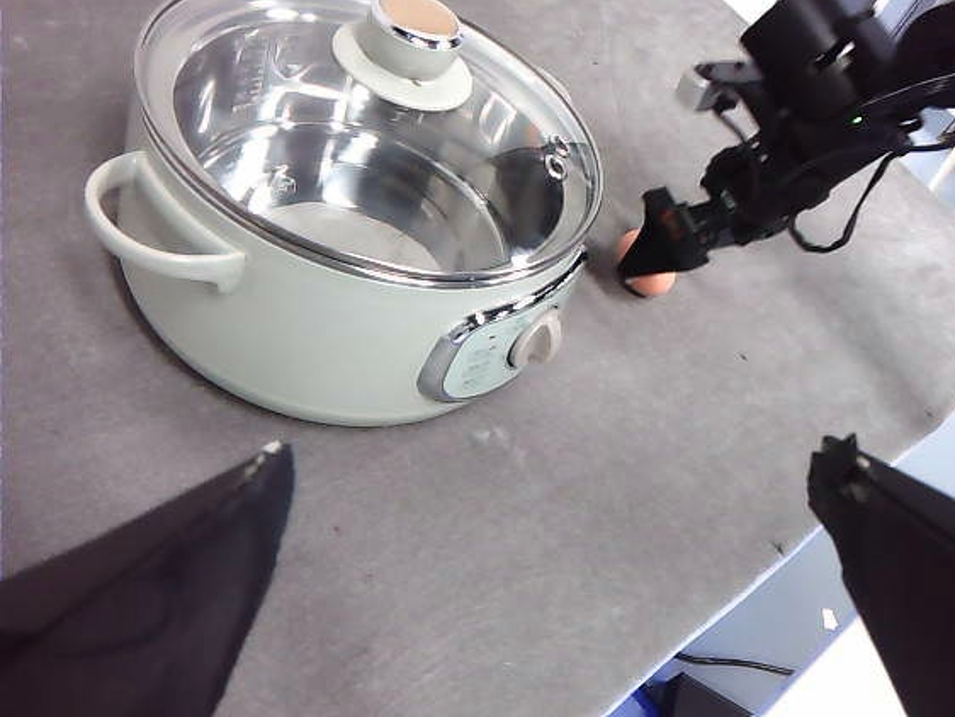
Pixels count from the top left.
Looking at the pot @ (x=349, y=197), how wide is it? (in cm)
22.4 cm
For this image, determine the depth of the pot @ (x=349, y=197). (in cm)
52.1 cm
